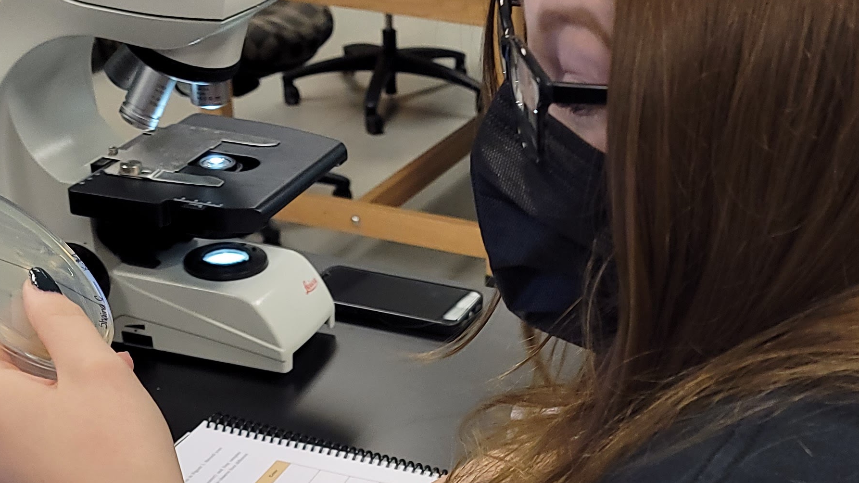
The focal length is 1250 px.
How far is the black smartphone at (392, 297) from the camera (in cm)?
126.9
